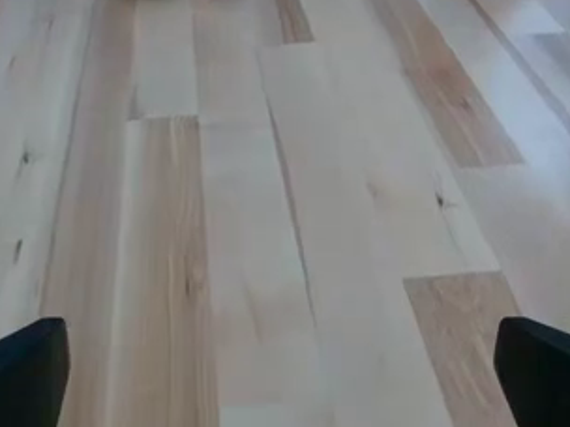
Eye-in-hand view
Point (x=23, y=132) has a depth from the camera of 35 cm.
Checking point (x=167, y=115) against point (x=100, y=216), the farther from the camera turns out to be point (x=167, y=115).
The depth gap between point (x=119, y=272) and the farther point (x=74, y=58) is 14 cm.
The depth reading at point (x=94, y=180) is 32 cm.
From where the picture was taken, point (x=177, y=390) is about 23 cm away.
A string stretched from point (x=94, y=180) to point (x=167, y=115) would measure 7 cm.
